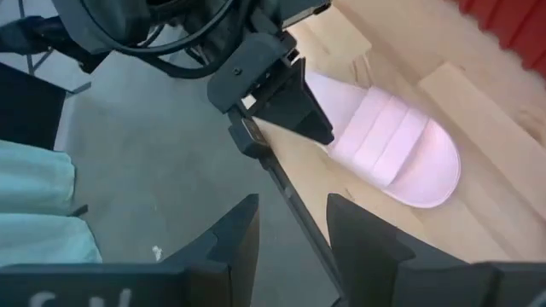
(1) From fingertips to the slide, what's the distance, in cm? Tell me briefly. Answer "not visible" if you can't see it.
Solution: About 21.4cm straight-line.
